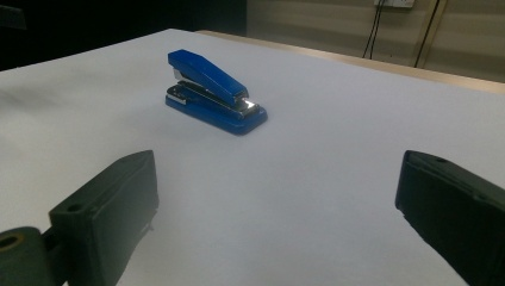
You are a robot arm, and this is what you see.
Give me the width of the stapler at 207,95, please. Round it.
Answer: ~0.06 m
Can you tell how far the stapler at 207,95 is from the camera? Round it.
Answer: ~0.29 m
